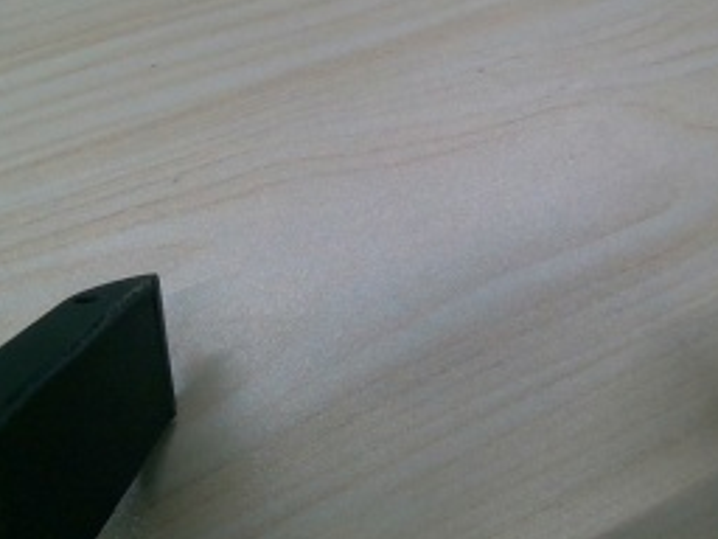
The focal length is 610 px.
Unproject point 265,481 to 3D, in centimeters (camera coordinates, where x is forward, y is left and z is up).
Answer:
(9.9, 1.5, -3.4)

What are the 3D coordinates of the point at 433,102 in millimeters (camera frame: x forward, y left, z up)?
(128, -16, 35)

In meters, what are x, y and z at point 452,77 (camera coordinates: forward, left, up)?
(0.131, -0.021, 0.042)

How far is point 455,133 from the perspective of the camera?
0.409 feet

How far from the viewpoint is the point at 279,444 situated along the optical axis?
0.102 m

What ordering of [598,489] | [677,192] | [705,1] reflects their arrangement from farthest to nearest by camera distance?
[705,1]
[677,192]
[598,489]

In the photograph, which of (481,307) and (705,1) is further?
(705,1)

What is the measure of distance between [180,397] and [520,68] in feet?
0.315

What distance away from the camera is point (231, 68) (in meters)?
0.136

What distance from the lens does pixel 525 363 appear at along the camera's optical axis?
0.339 feet

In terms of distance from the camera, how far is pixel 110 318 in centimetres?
7.7

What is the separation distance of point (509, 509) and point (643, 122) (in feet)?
0.270

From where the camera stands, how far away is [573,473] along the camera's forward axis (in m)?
0.096

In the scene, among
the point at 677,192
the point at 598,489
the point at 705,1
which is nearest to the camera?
the point at 598,489

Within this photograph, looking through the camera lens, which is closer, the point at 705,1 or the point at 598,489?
the point at 598,489

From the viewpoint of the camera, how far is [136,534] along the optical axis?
0.098 m

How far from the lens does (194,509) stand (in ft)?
0.323

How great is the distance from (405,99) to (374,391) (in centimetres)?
6.3

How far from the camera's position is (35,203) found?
4.92 inches

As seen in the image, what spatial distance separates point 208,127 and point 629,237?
3.44 inches

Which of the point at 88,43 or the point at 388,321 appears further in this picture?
the point at 88,43

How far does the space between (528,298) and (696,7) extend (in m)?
0.086
